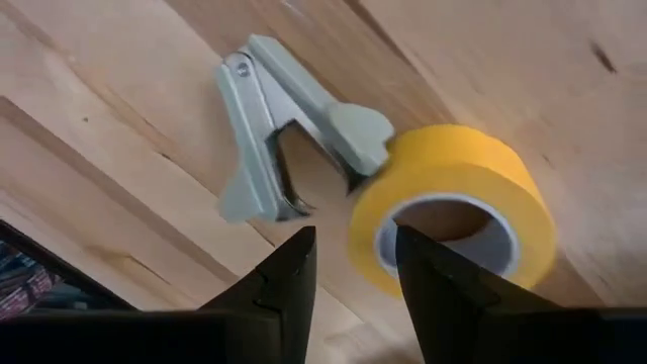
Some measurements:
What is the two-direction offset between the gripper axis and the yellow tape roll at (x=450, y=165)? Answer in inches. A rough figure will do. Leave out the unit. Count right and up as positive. (+1, +1)
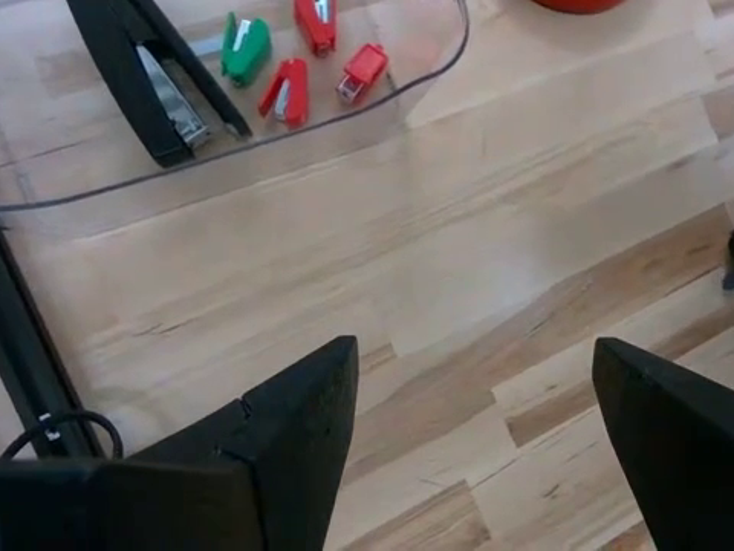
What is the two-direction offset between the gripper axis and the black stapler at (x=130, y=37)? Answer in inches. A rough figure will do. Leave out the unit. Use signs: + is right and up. (-7, +3)
